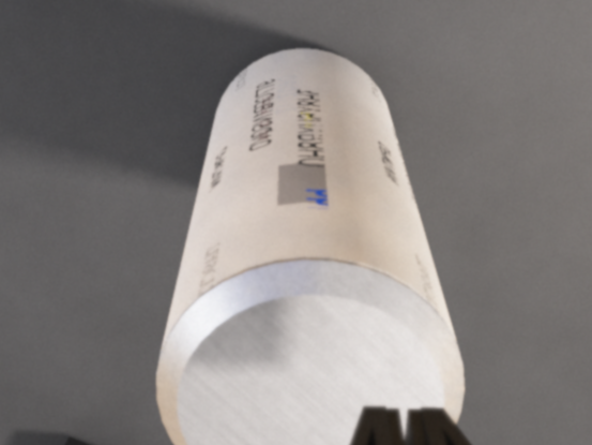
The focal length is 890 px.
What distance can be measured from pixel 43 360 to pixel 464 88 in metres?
0.17

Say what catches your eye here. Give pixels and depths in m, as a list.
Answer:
- can [301, 281]: 0.140 m

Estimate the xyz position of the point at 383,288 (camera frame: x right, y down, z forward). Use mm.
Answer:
(14, 11, 142)

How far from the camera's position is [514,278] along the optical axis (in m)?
0.29

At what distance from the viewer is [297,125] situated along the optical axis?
0.644ft

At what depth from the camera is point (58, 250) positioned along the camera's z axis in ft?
0.94

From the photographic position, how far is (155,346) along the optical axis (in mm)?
304

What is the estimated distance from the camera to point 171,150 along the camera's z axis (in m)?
0.27

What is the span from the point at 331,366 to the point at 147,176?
0.478 feet

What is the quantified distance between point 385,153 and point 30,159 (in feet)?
0.41

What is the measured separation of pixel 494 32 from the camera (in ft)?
0.84

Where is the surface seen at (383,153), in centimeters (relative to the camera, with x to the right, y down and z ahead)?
(2.0, -1.5, 19.9)

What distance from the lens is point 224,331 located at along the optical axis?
0.14 m

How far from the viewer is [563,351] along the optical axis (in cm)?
30.5
